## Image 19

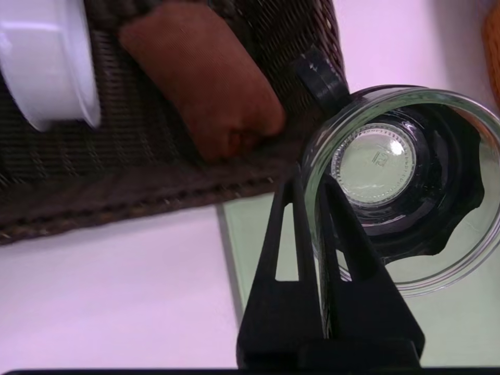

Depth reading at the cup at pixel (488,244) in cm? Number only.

16.2

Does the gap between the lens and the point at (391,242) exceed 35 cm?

No.

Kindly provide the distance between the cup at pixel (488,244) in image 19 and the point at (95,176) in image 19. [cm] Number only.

28.7

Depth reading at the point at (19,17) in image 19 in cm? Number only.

20.1

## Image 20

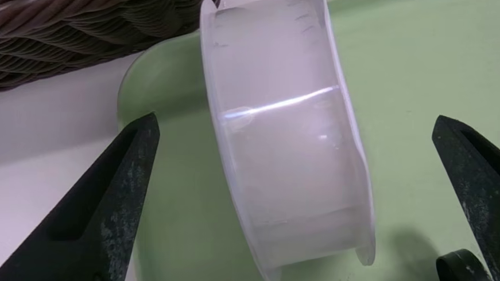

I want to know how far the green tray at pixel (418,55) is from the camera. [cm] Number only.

19.5

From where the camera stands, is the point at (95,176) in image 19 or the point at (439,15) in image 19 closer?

point at (95,176) in image 19

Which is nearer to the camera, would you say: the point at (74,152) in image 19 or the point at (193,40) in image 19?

point at (193,40) in image 19

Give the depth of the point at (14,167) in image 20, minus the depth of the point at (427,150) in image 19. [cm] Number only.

4.8

